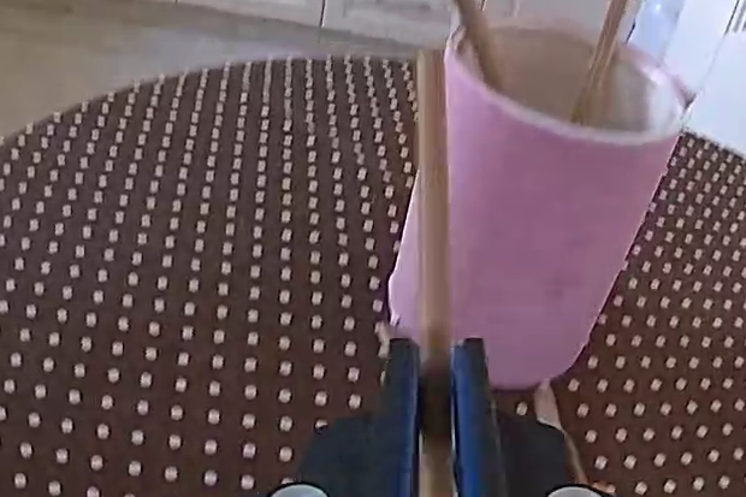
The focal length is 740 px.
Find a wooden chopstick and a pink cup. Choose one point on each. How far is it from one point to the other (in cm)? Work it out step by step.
Wooden chopstick: pixel (594, 76), depth ~ 24.9 cm
Pink cup: pixel (548, 196), depth ~ 20.5 cm
Gap in the image plane ~ 4.6 cm
Depth gap = 24.9 - 20.5 = 4.4 cm
Total distance = sqrt(gap in the image plane**2 + depth gap**2) = sqrt(4.6**2 + 4.4**2) = 6.4 cm
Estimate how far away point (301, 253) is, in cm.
28.6
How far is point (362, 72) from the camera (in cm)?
41.7
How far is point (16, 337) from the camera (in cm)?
21.6
